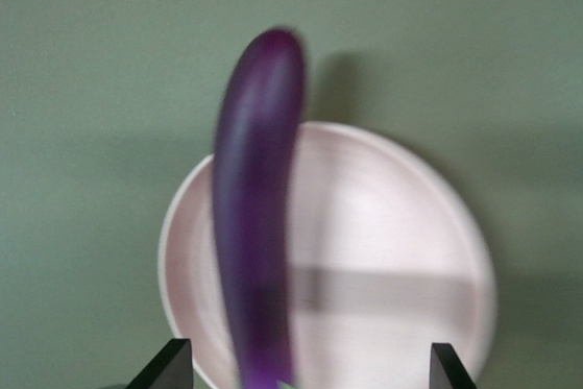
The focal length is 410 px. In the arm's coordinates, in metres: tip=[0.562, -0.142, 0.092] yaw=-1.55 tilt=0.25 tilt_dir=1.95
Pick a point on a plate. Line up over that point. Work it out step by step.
Plate: pixel (390, 263)
Where the gripper would land: (354, 289)
Gap right in the picture ~ 0.022 m
Gap up in the picture ~ 0.019 m
Picture right, in the arm's axes = (cos(yaw), sin(yaw)) = (cos(-1.55), sin(-1.55)) = (0.021, -1.000)
Picture up, in the arm's axes = (-sin(yaw), cos(yaw)) = (1.000, 0.021)
Move = gap right * picture right + gap up * picture up = 0.022 * (0.021, -1.000) + 0.019 * (1.000, 0.021) = (0.019, -0.022) m
Target = tip + move = (0.562, -0.142) + (0.019, -0.022) = (0.581, -0.164) m
Length of the move = sqrt(0.019**2 + (-0.022)**2) = 0.029 m
Lined up before moving (within 0.02 m)? 0.029 >= 0.02, so no
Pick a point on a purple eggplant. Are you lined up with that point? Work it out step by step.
Purple eggplant: pixel (263, 103)
Where the gripper would land: (354, 289)
Gap right in the picture ~ -0.029 m
Gap up in the picture ~ 0.108 m
Picture right, in the arm's axes = (cos(yaw), sin(yaw)) = (cos(-1.55), sin(-1.55)) = (0.021, -1.000)
Picture up, in the arm's axes = (-sin(yaw), cos(yaw)) = (1.000, 0.021)
Move = gap right * picture right + gap up * picture up = -0.029 * (0.021, -1.000) + 0.108 * (1.000, 0.021) = (0.107, 0.031) m
Target = tip + move = (0.562, -0.142) + (0.107, 0.031) = (0.669, -0.111) m
Length of the move = sqrt(0.107**2 + 0.031**2) = 0.111 m
Lined up (within 0.02 m)? 0.111 >= 0.02, so no
